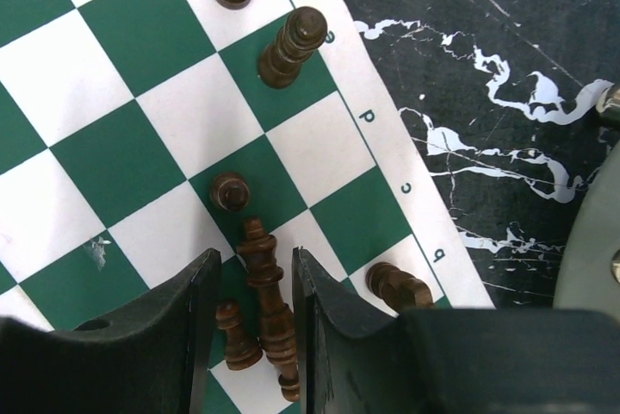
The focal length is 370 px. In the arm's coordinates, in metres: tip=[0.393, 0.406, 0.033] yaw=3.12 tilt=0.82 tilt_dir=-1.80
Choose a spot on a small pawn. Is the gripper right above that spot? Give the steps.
Small pawn: at (238, 338)
Going straight down, the gripper lands at: (253, 255)
Error right in the picture ≈ -0.005 m
Error up in the picture ≈ -0.035 m
Picture right, in the arm's axes = (cos(yaw), sin(yaw)) = (cos(3.12), sin(3.12)) = (-1.000, 0.022)
Picture up, in the arm's axes = (-sin(yaw), cos(yaw)) = (-0.022, -1.000)
Move = error right * picture right + error up * picture up = -0.005 * (-1.000, 0.022) + (-0.035) * (-0.022, -1.000) = (0.006, 0.035) m
New position = tip + move = (0.393, 0.406) + (0.006, 0.035) = (0.399, 0.441) m
Length of the move = sqrt(0.006^2 + 0.035^2) = 0.036 m
Lined up (within 0.02 m)? 0.036 >= 0.02, so no
